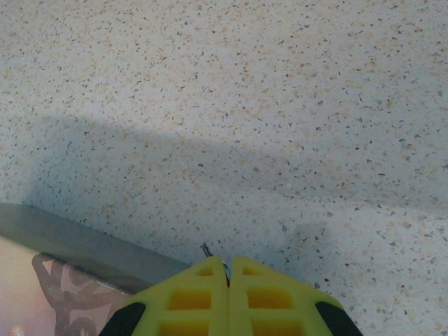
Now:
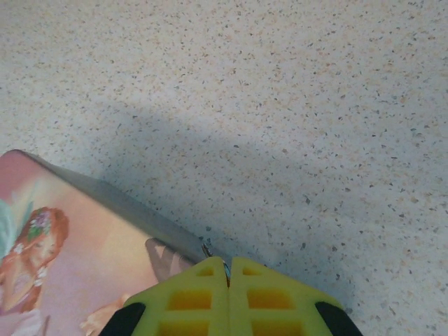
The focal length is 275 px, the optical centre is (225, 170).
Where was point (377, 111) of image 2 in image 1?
[360, 119]
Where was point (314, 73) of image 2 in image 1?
[287, 75]
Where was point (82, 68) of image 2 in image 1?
[26, 76]
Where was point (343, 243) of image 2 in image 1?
[326, 279]
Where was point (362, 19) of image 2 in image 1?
[339, 11]
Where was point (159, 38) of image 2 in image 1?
[111, 40]
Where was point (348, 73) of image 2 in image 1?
[326, 75]
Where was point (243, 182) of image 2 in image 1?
[210, 208]
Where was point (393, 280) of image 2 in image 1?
[385, 322]
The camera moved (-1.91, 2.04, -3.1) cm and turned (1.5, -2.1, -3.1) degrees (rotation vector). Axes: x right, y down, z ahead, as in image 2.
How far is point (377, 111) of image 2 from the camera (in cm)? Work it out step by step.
In image 1: (360, 119)
Lens distortion: small
Corrected for the turn = (360, 119) rotated by (-1.5, 2.1, 3.1) degrees = (375, 133)
Disparity in y = 133 - 111 = 22 px
Pixels from centre = 133 - 170 = -37 px
Depth = (focal length × move down - pixels from centre × move ahead) / disparity = (275 × 2.04 - (-37) × (-3.1)) / 22 = (561 - 114.7) / 22 = 446.3 / 22 = 20.3 cm
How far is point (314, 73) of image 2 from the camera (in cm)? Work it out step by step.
In image 1: (287, 75)
Lens distortion: small
Corrected for the turn = (287, 75) rotated by (-1.5, 2.1, 3.1) degrees = (302, 86)
Disparity in y = 86 - 73 = 13 px
Pixels from centre = 86 - 170 = -84 px
Depth = (focal length × move down - pixels from centre × move ahead) / disparity = (275 × 2.04 - (-84) × (-3.1)) / 13 = (561 - 260.4) / 13 = 300.6 / 13 = 23.1 cm
